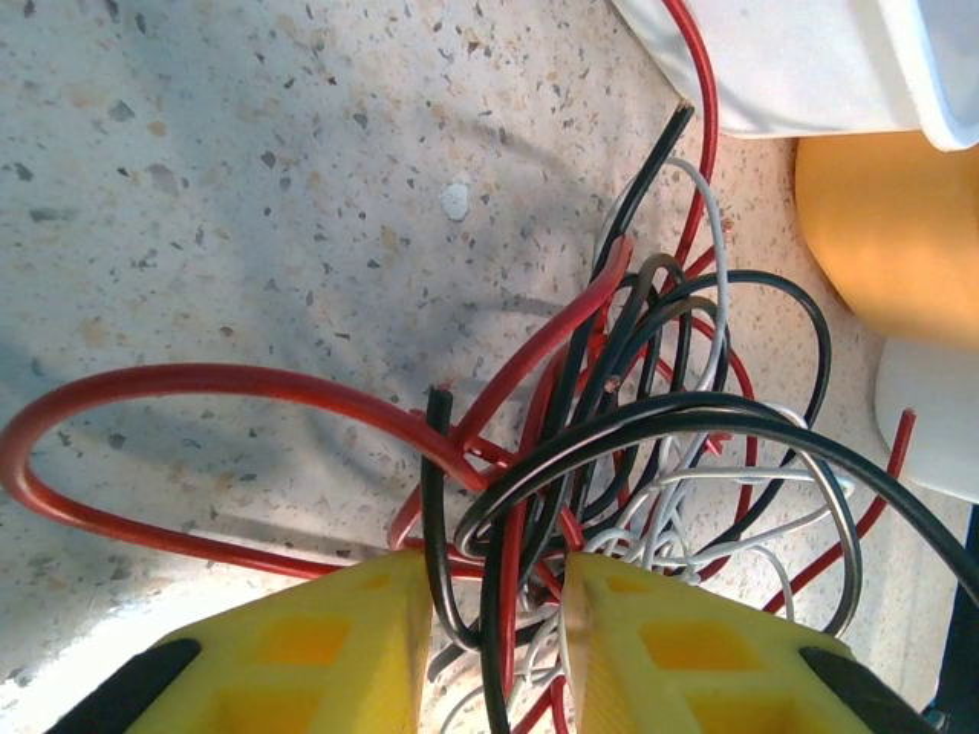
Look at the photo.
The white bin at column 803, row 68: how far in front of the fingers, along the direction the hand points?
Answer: Approximately 7.9 cm.
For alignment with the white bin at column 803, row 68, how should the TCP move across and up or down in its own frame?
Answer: Shift 6.7 cm right and 7.2 cm up.
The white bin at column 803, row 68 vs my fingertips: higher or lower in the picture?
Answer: In the picture, the white bin at column 803, row 68 appears higher than the fingertips.
